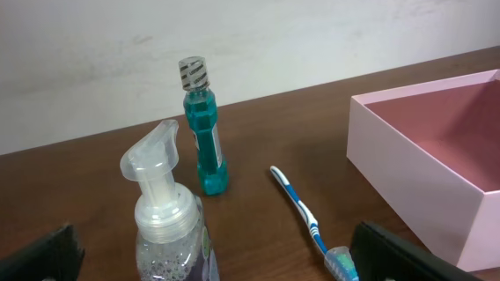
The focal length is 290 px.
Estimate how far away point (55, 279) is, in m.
0.082
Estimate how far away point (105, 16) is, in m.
0.522
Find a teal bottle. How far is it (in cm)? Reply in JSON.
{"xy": [199, 101], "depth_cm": 32.5}
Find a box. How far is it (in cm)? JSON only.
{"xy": [424, 136], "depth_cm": 40.5}
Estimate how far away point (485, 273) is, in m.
0.239
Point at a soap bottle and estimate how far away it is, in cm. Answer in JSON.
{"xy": [176, 259], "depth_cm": 17.5}
